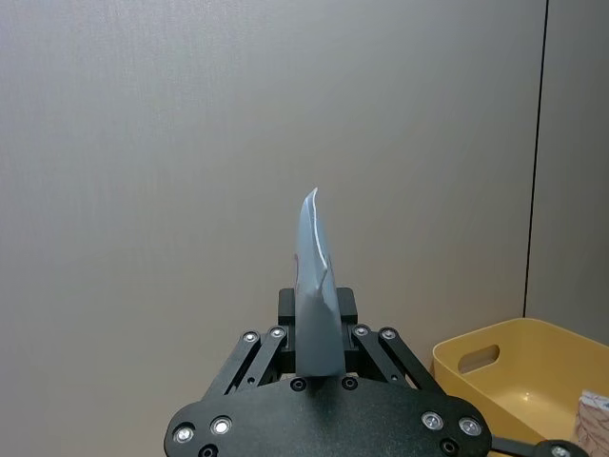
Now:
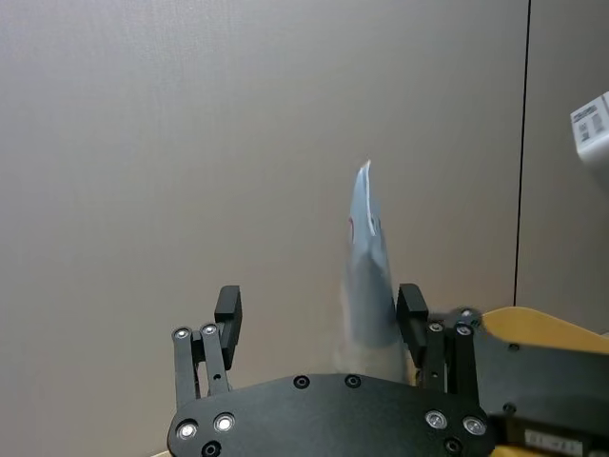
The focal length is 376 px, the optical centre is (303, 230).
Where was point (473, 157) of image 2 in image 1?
[487, 164]
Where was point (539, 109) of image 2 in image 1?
[553, 117]
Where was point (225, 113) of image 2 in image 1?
[240, 111]
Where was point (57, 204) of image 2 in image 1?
[63, 199]
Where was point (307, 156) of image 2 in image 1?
[322, 158]
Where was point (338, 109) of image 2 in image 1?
[355, 111]
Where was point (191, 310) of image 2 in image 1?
[198, 315]
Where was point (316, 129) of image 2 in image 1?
[332, 130]
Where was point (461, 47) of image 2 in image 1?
[480, 52]
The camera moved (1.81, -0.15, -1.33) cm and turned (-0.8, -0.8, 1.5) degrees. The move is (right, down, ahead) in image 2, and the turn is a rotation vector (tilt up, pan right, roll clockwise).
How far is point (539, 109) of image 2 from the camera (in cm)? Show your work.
Match in image 1: (553, 117)
Lens distortion: small
With the camera's turn undone = (553, 117) rotated by (0.8, 0.8, -1.5) degrees = (559, 103)
Shift in x = 559 - 539 = 20 px
Pixels from centre = 559 - 303 = 256 px
Depth = (focal length × move right - pixels from centre × move ahead) / shift = (376 × 1.81 - 256 × (-1.33)) / 20 = (680.56 - (-340.48)) / 20 = 1021.04 / 20 = 51.1 cm
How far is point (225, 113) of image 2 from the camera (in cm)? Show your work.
Match in image 1: (240, 111)
Lens distortion: small
With the camera's turn undone = (240, 111) rotated by (0.8, 0.8, -1.5) degrees = (242, 107)
Shift in x = 242 - 225 = 17 px
Pixels from centre = 242 - 303 = -61 px
Depth = (focal length × move right - pixels from centre × move ahead) / shift = (376 × 1.81 - (-61) × (-1.33)) / 17 = (680.56 - 81.13) / 17 = 599.43 / 17 = 35.3 cm
